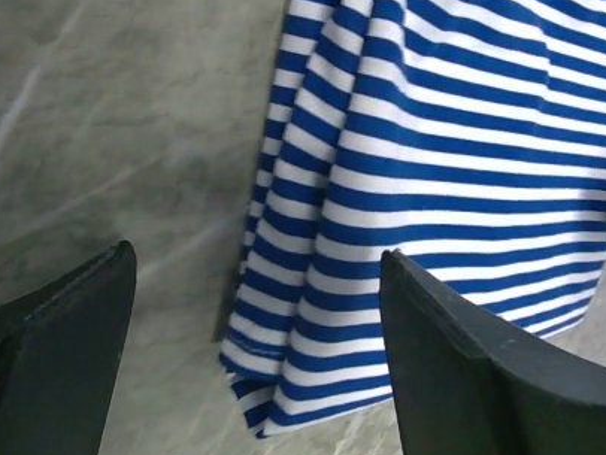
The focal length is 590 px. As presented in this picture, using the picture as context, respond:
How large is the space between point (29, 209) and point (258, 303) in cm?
6.9

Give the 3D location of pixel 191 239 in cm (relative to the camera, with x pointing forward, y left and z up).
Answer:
(16.4, 3.1, -0.3)

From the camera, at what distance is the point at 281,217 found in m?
0.162

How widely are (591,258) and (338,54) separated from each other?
0.602ft

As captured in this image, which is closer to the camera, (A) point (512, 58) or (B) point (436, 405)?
(B) point (436, 405)

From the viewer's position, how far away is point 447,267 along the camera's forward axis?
206 millimetres

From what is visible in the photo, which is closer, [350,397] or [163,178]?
[163,178]

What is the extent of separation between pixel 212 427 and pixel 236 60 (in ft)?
0.395

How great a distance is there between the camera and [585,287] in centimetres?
28.1

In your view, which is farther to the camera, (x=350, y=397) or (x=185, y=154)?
(x=350, y=397)

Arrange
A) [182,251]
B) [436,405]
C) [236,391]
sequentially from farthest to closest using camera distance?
[236,391] > [182,251] > [436,405]

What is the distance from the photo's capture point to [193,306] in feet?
0.567

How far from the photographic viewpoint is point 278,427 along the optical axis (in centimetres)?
18.1

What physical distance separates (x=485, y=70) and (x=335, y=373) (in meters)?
0.107

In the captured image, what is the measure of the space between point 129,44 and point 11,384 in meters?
0.081

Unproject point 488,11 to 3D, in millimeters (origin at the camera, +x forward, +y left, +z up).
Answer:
(176, -56, 66)

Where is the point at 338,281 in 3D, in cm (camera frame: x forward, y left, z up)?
(16.5, -1.0, -1.5)

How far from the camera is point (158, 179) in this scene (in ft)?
0.492

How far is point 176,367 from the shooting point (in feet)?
0.582

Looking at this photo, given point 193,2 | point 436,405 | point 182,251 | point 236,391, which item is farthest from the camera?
point 236,391

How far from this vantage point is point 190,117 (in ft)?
0.489

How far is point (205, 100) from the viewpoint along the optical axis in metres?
0.150

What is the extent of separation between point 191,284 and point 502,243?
4.81 inches
